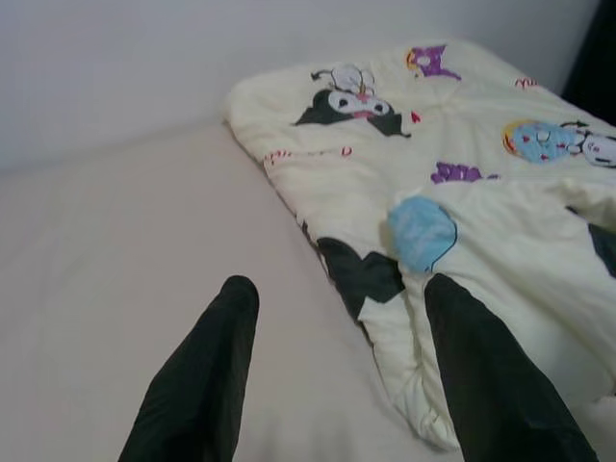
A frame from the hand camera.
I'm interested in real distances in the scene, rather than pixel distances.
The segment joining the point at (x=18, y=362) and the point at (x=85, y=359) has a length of 8 centimeters.
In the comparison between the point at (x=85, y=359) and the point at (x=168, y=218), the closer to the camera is the point at (x=85, y=359).
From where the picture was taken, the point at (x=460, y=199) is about 41 centimeters away.
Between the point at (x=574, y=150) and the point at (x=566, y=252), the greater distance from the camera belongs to the point at (x=574, y=150).
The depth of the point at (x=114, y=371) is 45 centimeters.
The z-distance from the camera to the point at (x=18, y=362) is 46 centimeters.
